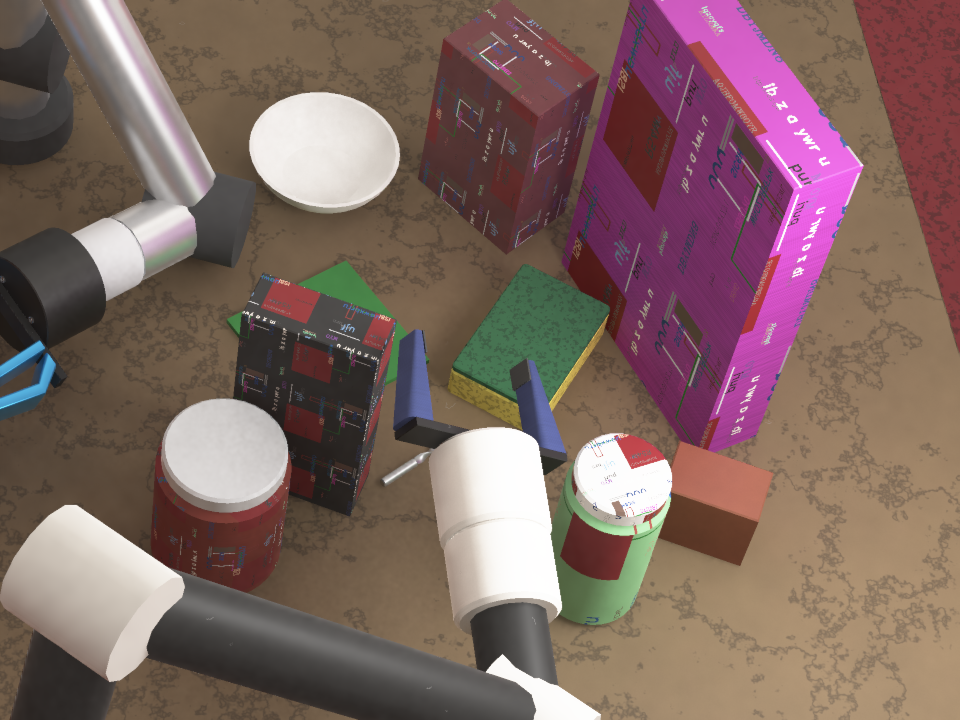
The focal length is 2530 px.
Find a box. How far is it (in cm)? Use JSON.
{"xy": [316, 383], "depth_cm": 162.8}
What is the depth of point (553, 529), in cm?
166.7
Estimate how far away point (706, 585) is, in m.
1.743
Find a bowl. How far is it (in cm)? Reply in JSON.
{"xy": [324, 152], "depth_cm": 191.9}
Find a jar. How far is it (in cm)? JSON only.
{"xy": [221, 493], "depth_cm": 159.0}
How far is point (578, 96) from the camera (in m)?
1.794
